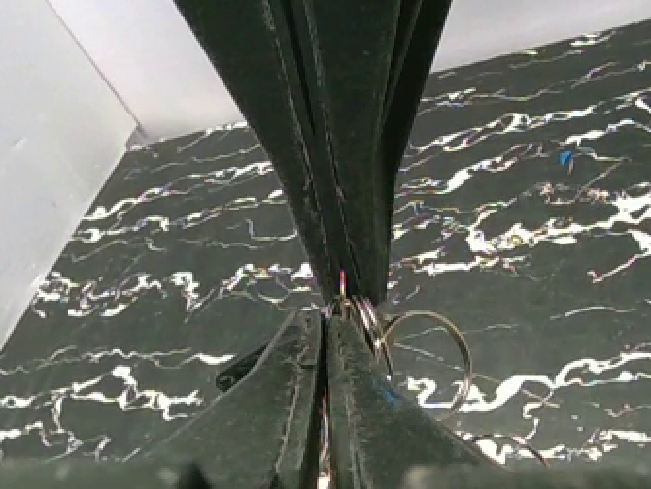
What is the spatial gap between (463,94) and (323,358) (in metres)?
0.648

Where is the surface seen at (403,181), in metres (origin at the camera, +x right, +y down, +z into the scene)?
(0.070, -0.056, 0.681)

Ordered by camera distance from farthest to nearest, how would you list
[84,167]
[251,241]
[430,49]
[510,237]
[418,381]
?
[84,167]
[251,241]
[510,237]
[418,381]
[430,49]

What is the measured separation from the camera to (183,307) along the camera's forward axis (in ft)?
2.271

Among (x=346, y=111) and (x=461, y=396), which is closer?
(x=346, y=111)

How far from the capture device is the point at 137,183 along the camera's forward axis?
903 mm

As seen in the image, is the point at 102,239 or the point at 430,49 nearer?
the point at 430,49

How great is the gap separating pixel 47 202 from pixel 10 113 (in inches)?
4.15

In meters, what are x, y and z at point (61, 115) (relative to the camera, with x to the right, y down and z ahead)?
(-0.311, -0.152, 0.896)

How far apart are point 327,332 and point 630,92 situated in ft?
1.890

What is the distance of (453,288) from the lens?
562mm

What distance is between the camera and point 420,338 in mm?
543

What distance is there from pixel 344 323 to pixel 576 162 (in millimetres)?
508

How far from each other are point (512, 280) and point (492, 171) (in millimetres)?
126

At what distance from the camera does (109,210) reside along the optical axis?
0.884 m

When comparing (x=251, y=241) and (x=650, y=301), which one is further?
(x=251, y=241)

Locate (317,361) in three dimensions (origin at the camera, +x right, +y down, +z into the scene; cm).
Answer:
(-0.1, 1.8, 11.9)

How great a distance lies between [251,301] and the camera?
2.145ft

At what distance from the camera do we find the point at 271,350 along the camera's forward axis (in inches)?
4.69

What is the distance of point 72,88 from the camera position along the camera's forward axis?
3.006 ft

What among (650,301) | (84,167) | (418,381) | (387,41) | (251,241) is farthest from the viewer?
(84,167)

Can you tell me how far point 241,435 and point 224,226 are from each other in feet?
2.220

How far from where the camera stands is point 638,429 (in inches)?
16.75
